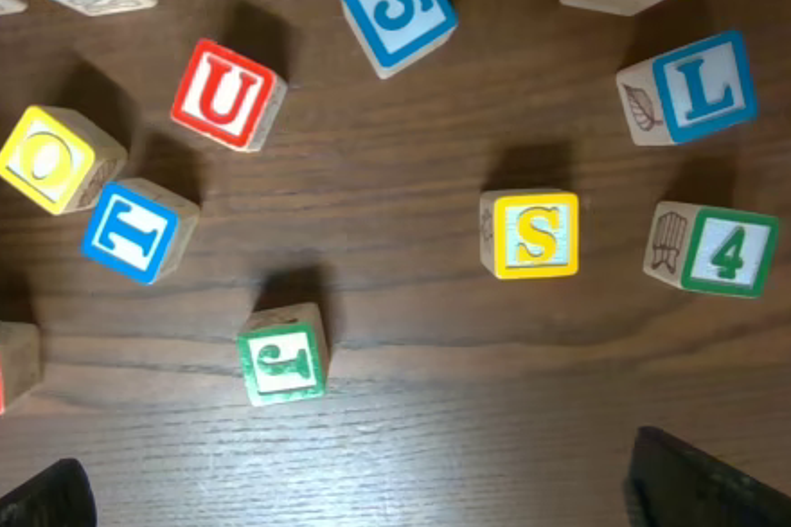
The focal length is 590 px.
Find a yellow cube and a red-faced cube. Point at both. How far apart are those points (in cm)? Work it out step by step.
Yellow cube: pixel (529, 218), depth ≈ 20.8 cm
Red-faced cube: pixel (229, 99), depth ≈ 20.4 cm
Difference across the image ≈ 11.4 cm
Depth difference = 20.8 - 20.4 = 0.4 cm
Distance = √(difference across the image² + depth difference²) = √(11.4² + 0.4²) = 11.4 cm
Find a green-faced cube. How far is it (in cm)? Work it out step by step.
Location: (712, 243)
Edge pixels: (704, 291), (717, 209)
Size in the image = √((717 - 704)² + (291 - 209)²) = 83 px
Actual size ≈ 2.9 cm
Distance = focal length × actual size / size in the image = 590 × 2.9 / 83 = 20.6 cm
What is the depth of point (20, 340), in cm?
24.6
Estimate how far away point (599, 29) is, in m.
0.221
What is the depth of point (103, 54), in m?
0.232
